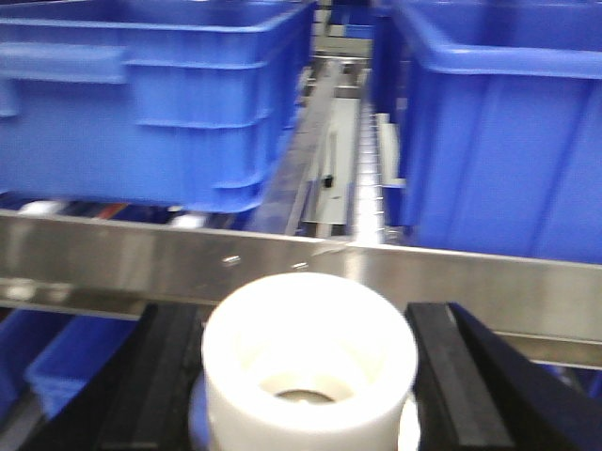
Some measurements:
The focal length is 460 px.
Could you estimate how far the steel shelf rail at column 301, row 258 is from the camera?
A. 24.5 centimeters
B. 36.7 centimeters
B. 36.7 centimeters
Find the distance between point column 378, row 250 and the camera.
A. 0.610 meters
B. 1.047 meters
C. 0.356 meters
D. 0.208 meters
C. 0.356 meters
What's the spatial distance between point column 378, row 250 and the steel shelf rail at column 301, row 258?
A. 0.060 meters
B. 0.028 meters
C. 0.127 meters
A. 0.060 meters
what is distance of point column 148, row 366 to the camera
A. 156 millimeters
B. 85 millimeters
B. 85 millimeters
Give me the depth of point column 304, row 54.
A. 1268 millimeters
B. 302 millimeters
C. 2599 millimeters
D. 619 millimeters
D. 619 millimeters
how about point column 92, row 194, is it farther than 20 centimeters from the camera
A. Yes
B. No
A. Yes
